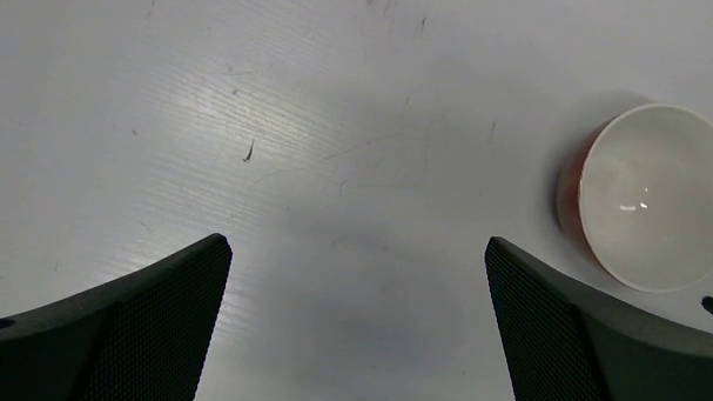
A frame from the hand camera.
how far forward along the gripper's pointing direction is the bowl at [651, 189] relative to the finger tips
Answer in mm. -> roughly 133 mm
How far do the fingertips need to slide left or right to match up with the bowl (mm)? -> right by 206 mm
